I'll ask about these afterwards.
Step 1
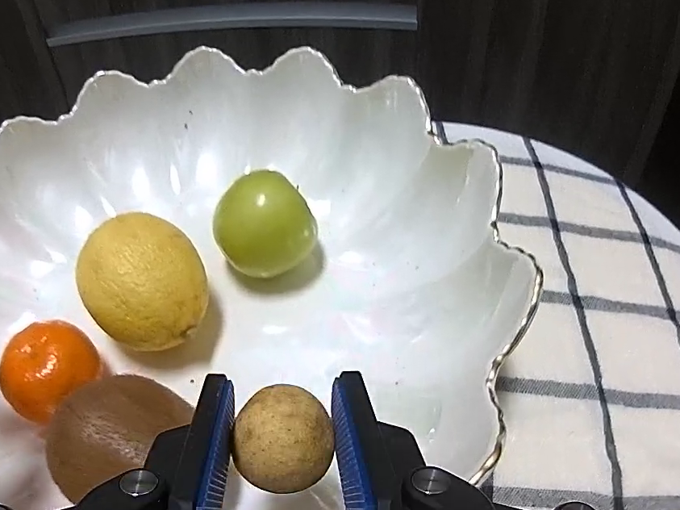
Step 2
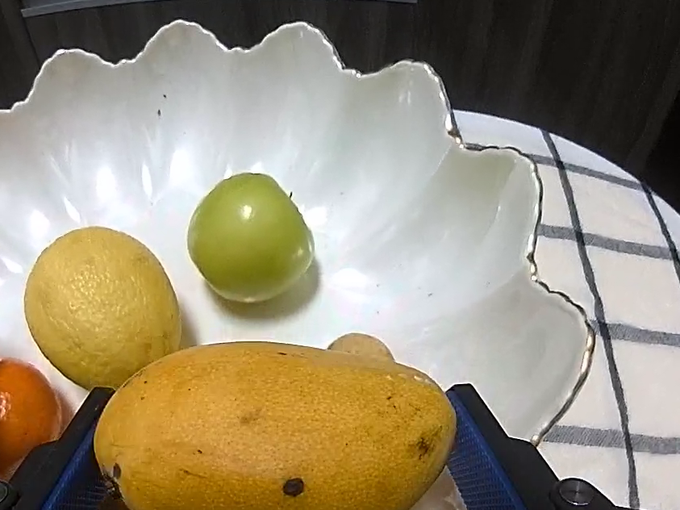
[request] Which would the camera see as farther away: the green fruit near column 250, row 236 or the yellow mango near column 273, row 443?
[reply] The green fruit
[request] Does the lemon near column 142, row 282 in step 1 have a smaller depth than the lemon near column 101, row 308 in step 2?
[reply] No
